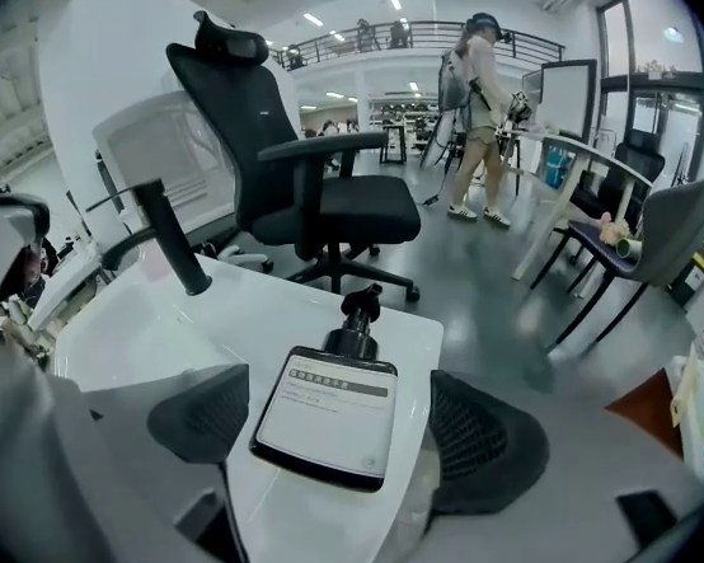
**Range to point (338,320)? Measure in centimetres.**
Around 20.4 centimetres

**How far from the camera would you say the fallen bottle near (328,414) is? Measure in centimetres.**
Around 6.9 centimetres

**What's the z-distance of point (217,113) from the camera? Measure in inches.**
Around 12.7 inches

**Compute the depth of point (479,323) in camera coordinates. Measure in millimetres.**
Around 728 millimetres

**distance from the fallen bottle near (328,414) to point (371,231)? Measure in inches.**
Around 16.7 inches

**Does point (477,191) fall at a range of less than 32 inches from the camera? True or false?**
False

